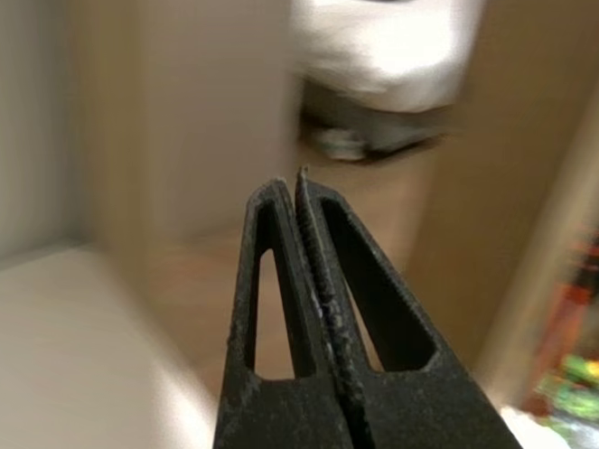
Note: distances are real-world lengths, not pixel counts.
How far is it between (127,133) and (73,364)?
18.3 cm

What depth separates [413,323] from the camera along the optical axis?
9.3 cm

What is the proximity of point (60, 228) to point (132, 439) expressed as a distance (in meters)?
0.226

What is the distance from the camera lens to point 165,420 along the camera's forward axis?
0.377 m

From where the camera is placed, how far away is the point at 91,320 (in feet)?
1.395

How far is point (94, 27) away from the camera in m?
0.398

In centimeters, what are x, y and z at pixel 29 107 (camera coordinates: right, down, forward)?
(-22.0, -9.6, 44.2)

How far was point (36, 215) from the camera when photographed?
499mm

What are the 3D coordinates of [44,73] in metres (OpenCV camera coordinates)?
(-0.203, -0.121, 0.435)

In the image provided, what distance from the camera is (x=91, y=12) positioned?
0.392 metres

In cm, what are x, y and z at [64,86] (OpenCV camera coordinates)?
(-19.3, -11.4, 45.0)

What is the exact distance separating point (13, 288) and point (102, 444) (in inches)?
6.25

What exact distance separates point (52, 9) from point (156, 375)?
282mm

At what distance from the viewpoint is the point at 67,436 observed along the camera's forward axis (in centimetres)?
35.2

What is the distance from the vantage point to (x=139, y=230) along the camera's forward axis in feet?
1.648

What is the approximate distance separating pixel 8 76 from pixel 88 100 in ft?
0.208

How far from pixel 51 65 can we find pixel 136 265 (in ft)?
0.586

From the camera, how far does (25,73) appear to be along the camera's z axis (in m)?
0.425
